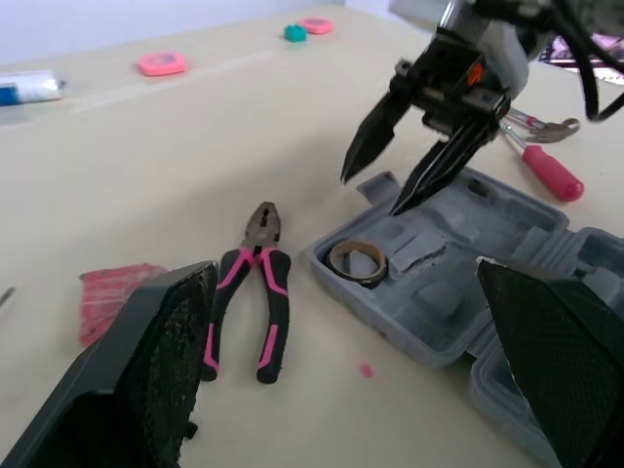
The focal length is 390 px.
Operator: Where along the depth axis is point 236,281, counting from the camera? I need it in m. Leave out the unit.
Robot: 0.252
Operator: How far into the scene is point 238,315, counting from the camera? I need it in m. Leave out the unit.
Robot: 0.242
Operator: What's the depth to point 453,403? I need it in m. Leave out the unit.
Robot: 0.204
Operator: If you stretched a string from point 247,370 straight to point 453,403, how long would it be? I need it in m. Leave out the unit.
Robot: 0.114
Operator: Report the point-to-point distance between point 238,315 and point 254,436. I need it in m. Leave out the unit.
Robot: 0.074
Operator: Is point 254,436 nearer the camera than point 528,371, or is it the reverse?
Robot: point 528,371
Operator: I need the actual distance from point 200,431 to point 528,371, not the on-screen one. I need it in m. Leave out the unit.
Robot: 0.165
